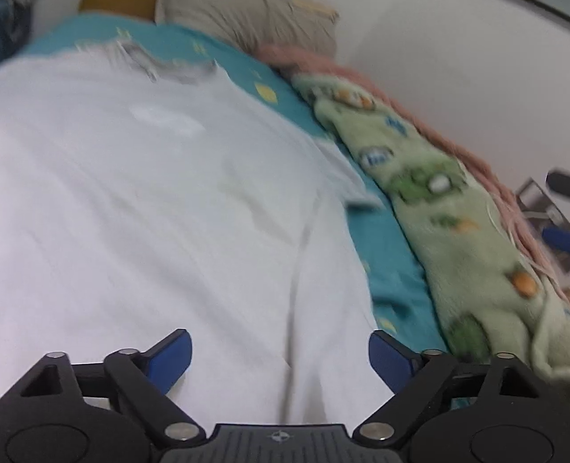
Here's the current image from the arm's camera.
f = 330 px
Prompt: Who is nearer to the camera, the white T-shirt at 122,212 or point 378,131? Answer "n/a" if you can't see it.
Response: The white T-shirt at 122,212.

